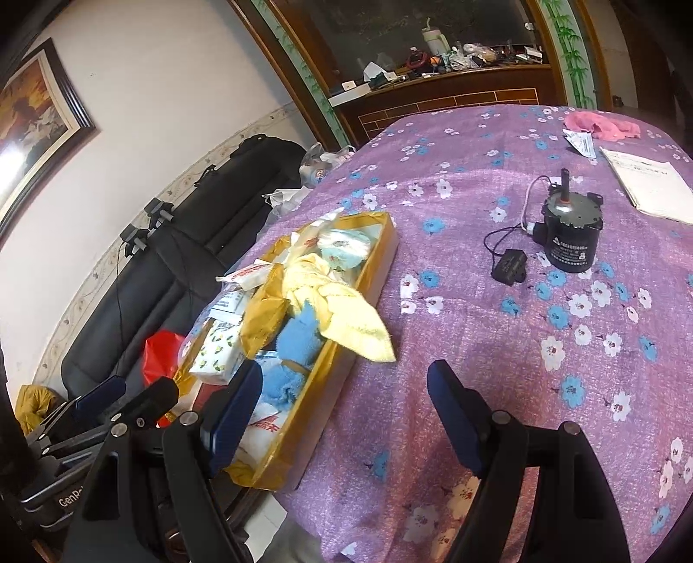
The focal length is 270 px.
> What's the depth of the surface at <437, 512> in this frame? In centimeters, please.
It's 11.2cm away.
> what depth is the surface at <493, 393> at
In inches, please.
About 6.1in from the camera.
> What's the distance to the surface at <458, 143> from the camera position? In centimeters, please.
Around 44.4cm.
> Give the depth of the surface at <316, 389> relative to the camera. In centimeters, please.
Roughly 17.1cm.
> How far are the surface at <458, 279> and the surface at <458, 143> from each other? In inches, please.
14.8in or so.
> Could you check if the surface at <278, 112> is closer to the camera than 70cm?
No.
